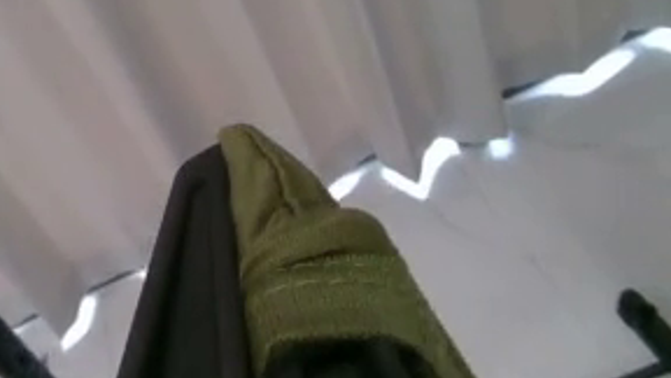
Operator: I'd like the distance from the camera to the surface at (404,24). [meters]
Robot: About 1.399 meters from the camera.
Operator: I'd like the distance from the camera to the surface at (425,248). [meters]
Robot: About 1.468 meters from the camera.
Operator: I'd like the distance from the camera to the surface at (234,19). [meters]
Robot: About 1.305 meters from the camera.
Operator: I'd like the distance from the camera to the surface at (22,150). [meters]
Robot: About 1.322 meters from the camera.
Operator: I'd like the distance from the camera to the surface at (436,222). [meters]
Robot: About 1.507 meters from the camera.
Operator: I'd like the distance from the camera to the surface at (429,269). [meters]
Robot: About 1.431 meters from the camera.
